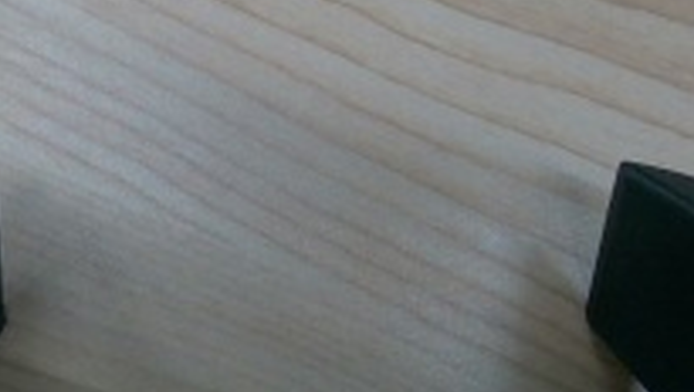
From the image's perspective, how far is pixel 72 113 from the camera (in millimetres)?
110

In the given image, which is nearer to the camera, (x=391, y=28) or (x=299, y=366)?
(x=299, y=366)

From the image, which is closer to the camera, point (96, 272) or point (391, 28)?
point (96, 272)

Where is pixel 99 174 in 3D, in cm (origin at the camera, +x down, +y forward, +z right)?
(-0.3, 10.6, -3.7)

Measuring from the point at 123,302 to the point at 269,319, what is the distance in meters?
0.020

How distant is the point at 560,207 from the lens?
0.378 ft

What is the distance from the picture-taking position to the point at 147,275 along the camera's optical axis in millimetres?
101

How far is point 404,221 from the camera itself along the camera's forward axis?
0.111 metres

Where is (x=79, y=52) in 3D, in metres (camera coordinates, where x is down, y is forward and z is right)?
(-0.024, 0.115, -0.044)

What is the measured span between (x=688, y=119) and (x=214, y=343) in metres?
0.082

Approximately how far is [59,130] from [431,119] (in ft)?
0.191

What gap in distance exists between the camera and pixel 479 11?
0.129m

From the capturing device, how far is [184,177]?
0.108 metres

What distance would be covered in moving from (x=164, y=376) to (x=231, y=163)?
0.033 metres

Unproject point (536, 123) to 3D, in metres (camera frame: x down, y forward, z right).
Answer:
(-0.012, 0.121, 0.029)

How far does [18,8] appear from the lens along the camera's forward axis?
0.384 ft

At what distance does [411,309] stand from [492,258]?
0.014 meters

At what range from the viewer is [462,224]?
0.112 meters

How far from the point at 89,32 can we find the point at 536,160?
0.243 ft

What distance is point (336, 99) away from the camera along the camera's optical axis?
118 mm
